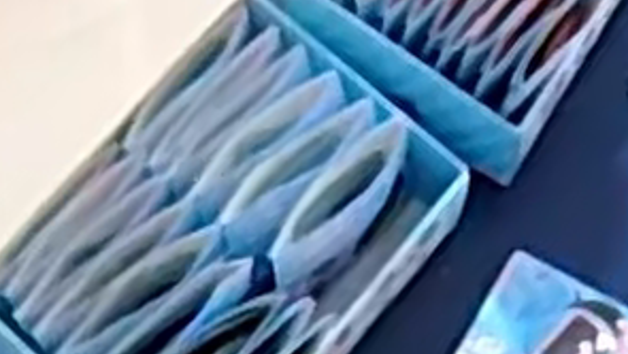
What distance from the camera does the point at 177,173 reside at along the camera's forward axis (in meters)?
0.52

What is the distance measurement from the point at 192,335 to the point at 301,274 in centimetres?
4.5

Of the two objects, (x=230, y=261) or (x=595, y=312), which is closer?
(x=230, y=261)

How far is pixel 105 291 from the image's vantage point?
1.648ft

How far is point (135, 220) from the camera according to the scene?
51.1 cm

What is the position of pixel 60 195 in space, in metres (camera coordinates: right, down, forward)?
(-0.084, 0.006, 0.509)

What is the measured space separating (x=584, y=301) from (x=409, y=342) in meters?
0.06

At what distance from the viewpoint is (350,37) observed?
54.7cm

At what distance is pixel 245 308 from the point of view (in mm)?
500

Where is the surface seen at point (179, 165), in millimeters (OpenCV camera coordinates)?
(-45, -4, 519)

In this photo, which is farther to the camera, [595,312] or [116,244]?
[595,312]

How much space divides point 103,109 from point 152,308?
0.226ft

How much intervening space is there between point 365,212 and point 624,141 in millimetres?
122

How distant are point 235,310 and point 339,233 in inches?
1.99

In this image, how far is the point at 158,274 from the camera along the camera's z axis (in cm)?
50.6

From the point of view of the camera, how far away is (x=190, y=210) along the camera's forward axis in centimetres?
51.4

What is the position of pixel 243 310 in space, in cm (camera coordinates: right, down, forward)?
(-2.3, 4.3, 50.0)

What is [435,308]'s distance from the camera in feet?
1.86

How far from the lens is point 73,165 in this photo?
1.674 ft
